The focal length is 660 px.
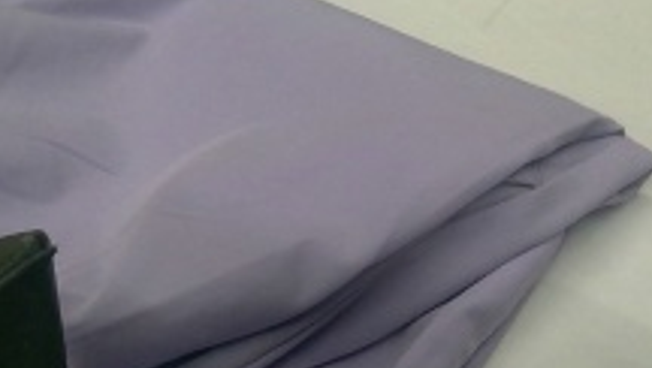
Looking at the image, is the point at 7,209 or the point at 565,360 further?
the point at 7,209

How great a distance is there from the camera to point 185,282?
0.384 ft

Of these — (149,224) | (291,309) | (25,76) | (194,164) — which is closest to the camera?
(291,309)

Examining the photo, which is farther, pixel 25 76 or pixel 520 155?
pixel 25 76

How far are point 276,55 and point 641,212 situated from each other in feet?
0.343

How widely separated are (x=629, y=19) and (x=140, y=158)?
0.158m

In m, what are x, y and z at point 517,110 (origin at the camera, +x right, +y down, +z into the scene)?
(0.046, -0.017, 0.158)

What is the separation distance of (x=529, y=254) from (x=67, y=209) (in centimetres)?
11.1

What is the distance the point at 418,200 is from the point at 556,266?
40 mm

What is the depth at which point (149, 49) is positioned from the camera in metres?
0.204

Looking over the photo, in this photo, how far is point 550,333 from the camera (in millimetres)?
138

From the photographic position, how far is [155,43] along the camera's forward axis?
20.5 centimetres

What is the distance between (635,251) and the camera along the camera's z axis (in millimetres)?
151

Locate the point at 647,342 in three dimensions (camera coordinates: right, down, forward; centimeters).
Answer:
(6.7, 3.3, 13.4)

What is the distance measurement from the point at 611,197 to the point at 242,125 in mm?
92

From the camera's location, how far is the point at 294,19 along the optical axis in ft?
0.648

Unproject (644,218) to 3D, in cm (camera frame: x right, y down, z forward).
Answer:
(7.6, 0.8, 15.7)

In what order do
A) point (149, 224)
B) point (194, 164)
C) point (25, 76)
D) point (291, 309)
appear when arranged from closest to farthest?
point (291, 309)
point (149, 224)
point (194, 164)
point (25, 76)

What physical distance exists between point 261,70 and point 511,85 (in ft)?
0.222

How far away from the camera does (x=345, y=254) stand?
0.121 m

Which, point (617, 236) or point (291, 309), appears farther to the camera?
point (617, 236)

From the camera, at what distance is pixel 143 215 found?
0.458ft

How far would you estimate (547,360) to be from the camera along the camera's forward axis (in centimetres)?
13.4
